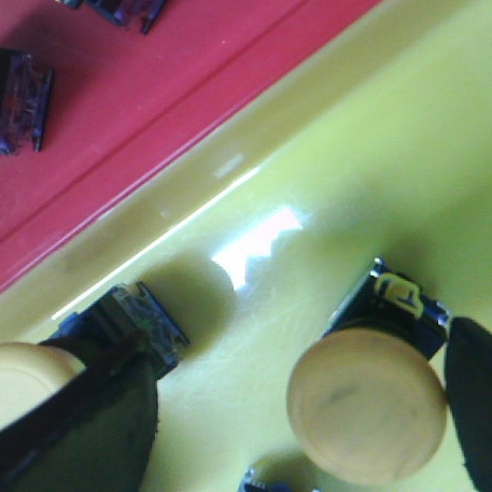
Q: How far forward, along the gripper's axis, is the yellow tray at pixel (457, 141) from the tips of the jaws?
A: 8.9 centimeters
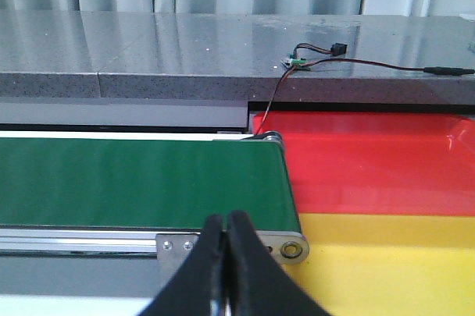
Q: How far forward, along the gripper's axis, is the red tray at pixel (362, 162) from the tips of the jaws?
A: 37.5 centimeters
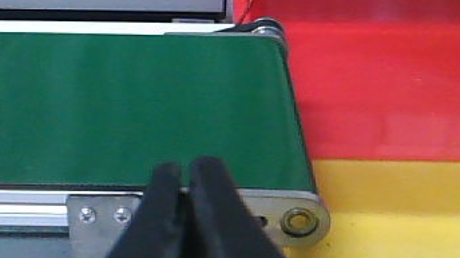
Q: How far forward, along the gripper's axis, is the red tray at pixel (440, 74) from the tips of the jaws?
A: 37.1 centimeters
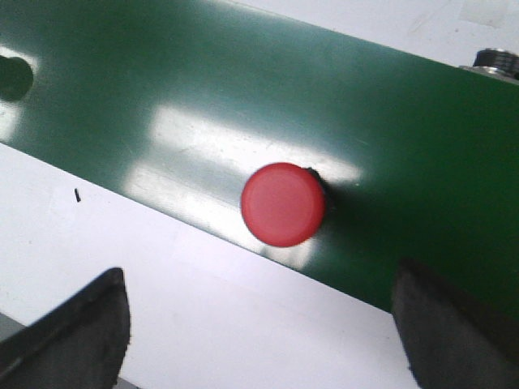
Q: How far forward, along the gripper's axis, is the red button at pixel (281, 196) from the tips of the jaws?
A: 4.5 centimeters
